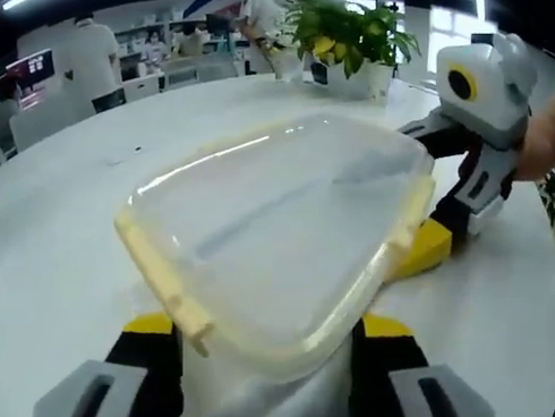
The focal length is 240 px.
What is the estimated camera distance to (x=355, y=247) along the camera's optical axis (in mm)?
141

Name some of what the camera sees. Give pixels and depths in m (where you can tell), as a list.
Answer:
- clear plastic container (273, 229)
- potted green plant (347, 42): 0.474 m
- white table (35, 263)

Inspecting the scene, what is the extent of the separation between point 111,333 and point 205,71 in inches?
112.23

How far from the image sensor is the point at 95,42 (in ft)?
3.997

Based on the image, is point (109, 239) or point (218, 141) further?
point (218, 141)

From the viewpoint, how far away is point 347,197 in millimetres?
180

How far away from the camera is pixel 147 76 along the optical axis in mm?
2171

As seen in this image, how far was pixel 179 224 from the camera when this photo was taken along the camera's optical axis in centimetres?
14.9

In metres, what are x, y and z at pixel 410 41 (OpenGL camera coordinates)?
(0.377, 0.460, -0.467)

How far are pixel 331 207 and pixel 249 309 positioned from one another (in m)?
0.097

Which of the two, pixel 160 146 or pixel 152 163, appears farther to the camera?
pixel 160 146

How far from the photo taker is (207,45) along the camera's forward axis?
3251 millimetres

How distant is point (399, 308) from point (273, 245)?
91 millimetres

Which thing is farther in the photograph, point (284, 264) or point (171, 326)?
point (284, 264)

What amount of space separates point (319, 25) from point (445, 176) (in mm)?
502

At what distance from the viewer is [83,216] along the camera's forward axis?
0.631ft

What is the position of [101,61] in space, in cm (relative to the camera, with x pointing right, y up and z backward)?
(-154.3, 128.7, -137.0)

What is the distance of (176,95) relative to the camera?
0.692 metres
